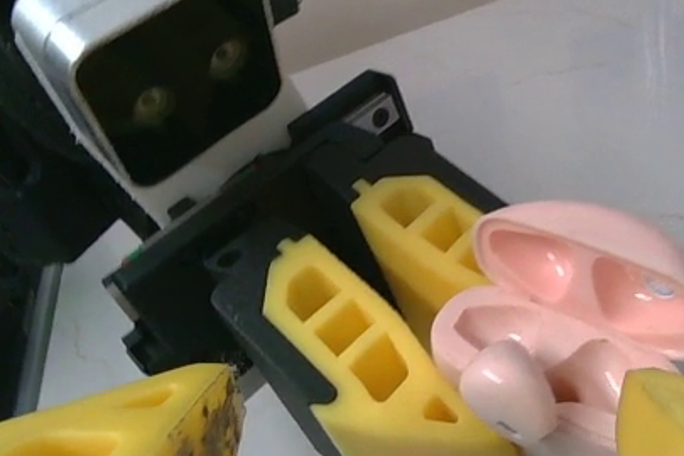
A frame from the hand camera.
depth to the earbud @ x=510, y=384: 10.0 centimetres.
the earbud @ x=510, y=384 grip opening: 1.6 centimetres.
